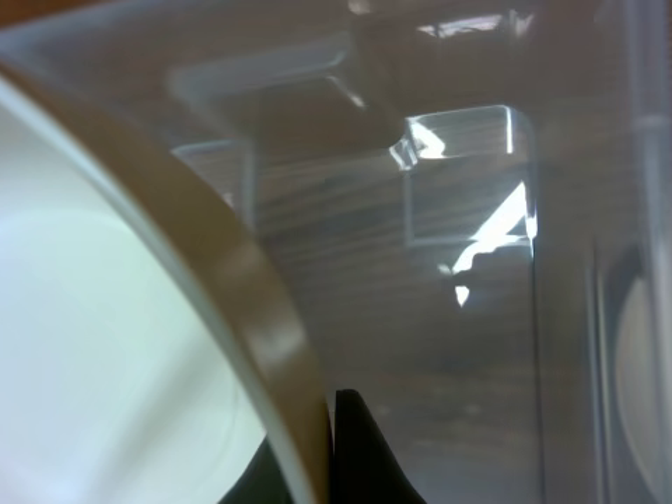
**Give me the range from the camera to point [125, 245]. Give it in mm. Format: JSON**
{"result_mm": 110}

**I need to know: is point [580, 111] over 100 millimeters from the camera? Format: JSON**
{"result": true}

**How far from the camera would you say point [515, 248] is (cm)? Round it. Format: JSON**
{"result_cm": 26}

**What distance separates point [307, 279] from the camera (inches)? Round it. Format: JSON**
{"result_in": 11}

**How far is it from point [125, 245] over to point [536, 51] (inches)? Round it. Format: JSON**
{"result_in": 10}

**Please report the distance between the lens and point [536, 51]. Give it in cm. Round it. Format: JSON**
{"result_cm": 26}

